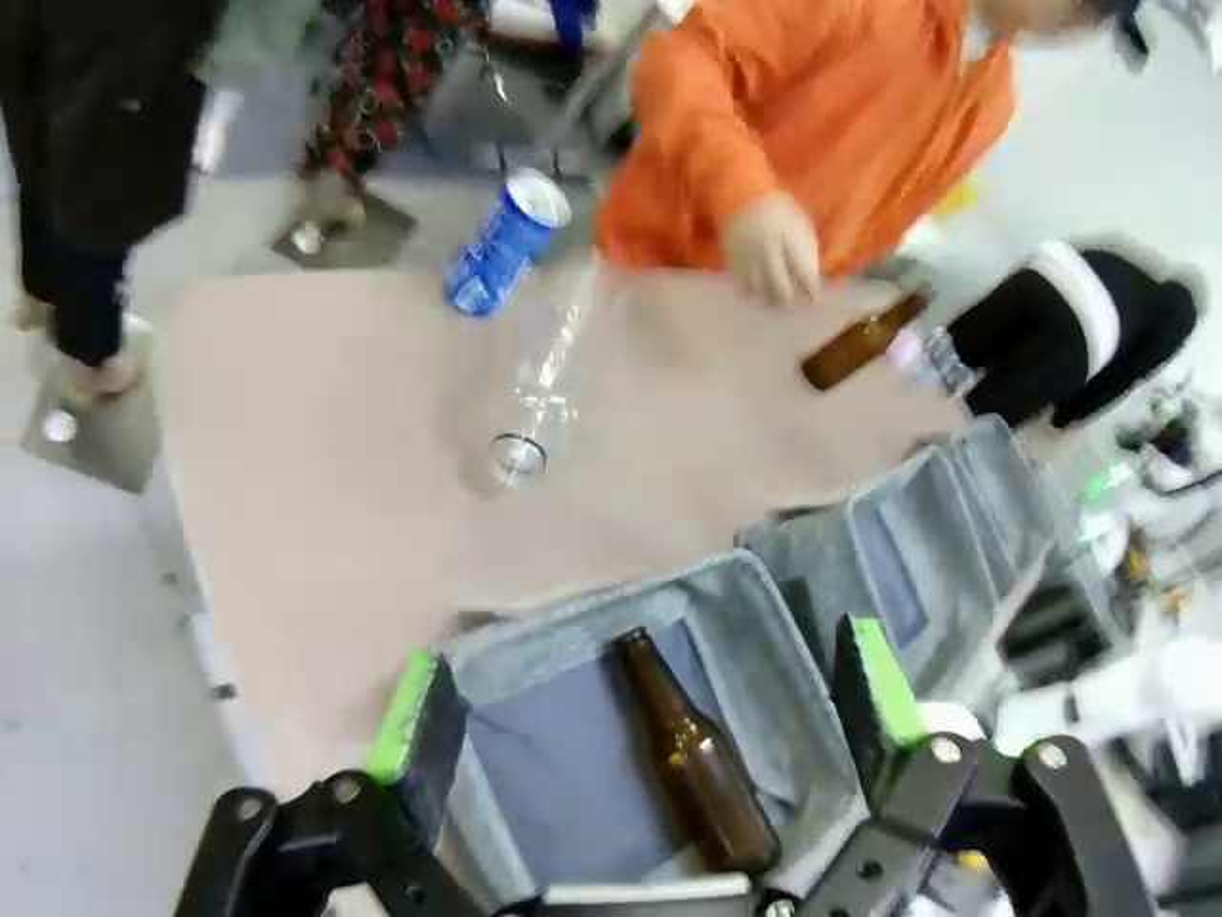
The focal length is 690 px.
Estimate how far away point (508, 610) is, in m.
0.465
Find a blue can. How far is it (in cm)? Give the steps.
Pixel: (489, 266)
Opposite edges: (482, 227), (532, 266)
Span in the image = √((532 - 482)² + (266 - 227)²) = 63 px
Physical span ≈ 5.0 cm
Distance from the camera = focal length · physical span / span in the image = 690 · 5.0 / 63 = 54.8 cm
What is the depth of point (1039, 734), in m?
0.875
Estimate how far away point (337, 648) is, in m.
0.386
